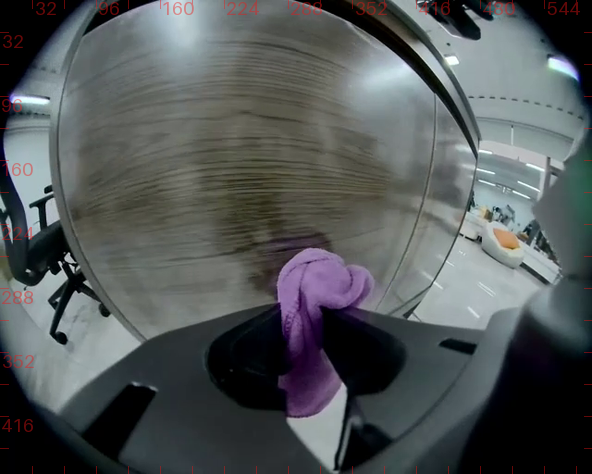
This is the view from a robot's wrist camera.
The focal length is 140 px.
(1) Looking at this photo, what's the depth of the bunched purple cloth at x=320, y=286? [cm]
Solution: 8.7 cm
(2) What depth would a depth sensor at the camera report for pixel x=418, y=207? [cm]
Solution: 14.7 cm
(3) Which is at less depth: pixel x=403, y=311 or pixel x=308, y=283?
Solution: Pixel x=308, y=283
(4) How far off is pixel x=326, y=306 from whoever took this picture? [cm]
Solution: 8.3 cm
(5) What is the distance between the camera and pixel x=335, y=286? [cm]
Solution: 8.8 cm
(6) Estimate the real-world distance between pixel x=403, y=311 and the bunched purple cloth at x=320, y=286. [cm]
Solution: 44.9 cm
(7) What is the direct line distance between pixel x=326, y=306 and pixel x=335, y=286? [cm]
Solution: 1.4 cm
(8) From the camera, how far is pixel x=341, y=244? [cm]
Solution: 12.4 cm
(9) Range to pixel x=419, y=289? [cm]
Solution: 32.5 cm
